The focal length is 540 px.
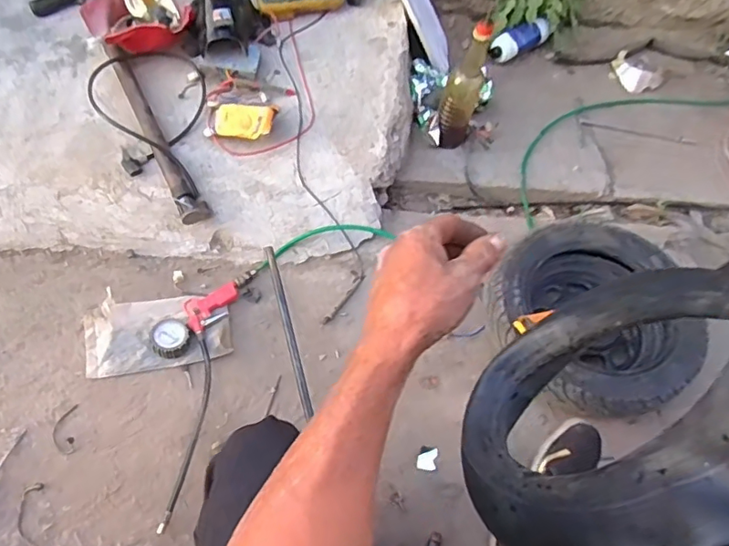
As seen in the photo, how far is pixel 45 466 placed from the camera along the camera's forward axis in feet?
2.595

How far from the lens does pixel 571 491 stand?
1.575 feet

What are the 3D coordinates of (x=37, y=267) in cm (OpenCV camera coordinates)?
(-64.1, -1.2, 98.5)

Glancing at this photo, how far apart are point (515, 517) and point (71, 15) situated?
1.346 m

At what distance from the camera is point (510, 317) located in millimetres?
1019

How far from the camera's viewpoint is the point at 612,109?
1.517 meters

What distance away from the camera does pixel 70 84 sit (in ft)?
3.822

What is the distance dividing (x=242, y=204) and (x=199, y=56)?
1.152ft

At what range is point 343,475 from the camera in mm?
350

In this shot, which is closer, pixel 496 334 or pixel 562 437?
pixel 562 437

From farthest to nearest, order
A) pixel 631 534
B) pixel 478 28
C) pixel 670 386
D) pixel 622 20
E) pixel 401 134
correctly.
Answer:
pixel 622 20 > pixel 401 134 > pixel 478 28 > pixel 670 386 > pixel 631 534

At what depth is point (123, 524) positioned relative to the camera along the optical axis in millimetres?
765

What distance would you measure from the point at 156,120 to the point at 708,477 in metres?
1.113

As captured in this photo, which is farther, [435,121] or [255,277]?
[435,121]

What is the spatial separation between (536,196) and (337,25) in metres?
0.597

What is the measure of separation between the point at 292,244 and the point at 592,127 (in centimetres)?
85.0

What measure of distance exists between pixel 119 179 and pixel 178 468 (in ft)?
1.996

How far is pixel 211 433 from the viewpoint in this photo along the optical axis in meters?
0.866

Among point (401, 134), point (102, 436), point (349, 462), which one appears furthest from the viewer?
point (401, 134)

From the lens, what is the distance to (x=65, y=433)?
829mm

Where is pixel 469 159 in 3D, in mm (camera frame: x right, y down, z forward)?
(229, -252, 1349)

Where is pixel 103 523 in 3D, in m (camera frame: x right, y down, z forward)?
(-0.412, 0.395, 0.760)
